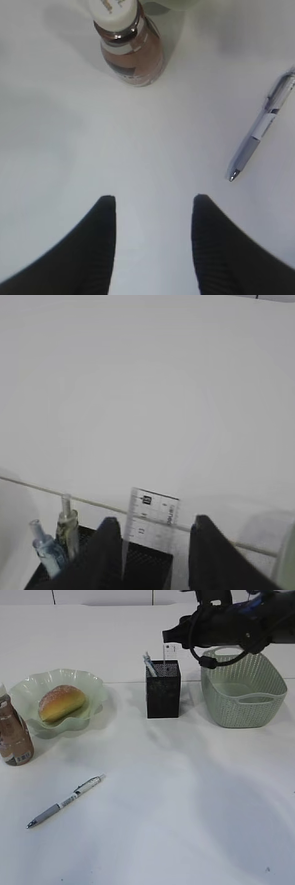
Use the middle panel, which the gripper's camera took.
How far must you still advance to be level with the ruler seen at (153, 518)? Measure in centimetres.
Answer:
6.7cm
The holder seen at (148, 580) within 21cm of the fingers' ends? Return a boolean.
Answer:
true
